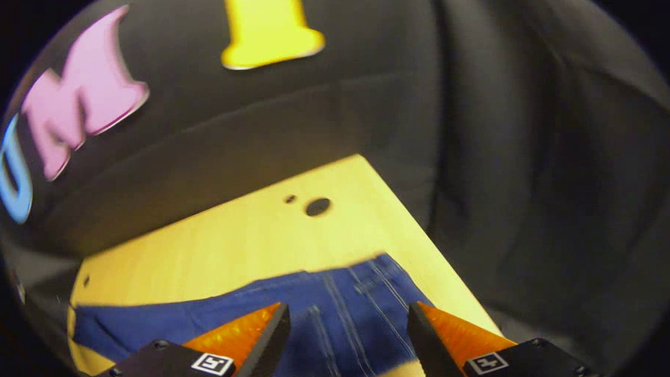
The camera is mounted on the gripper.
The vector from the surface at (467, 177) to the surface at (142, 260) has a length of 89 centimeters.
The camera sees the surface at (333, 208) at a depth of 45 centimeters.
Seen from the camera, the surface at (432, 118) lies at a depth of 55 centimeters.
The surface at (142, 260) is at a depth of 45 centimeters.
